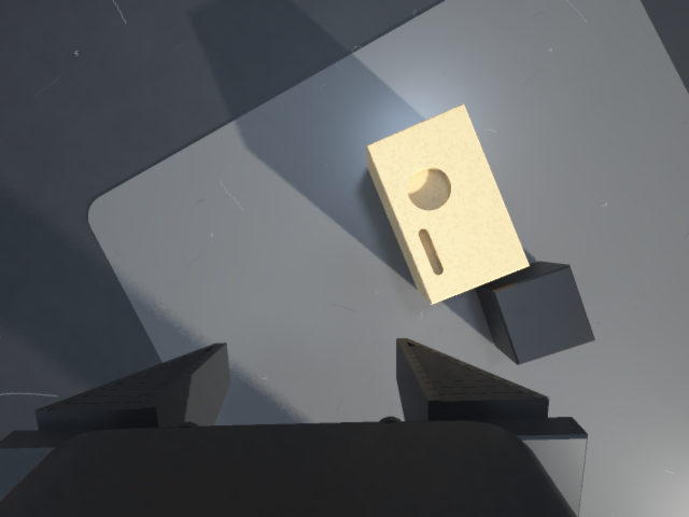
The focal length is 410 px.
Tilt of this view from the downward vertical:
4°
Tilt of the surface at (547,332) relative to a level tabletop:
0°
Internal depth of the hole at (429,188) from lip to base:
0.005 m
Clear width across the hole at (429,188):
0.019 m
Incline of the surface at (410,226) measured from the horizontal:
0°
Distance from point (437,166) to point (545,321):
0.091 m
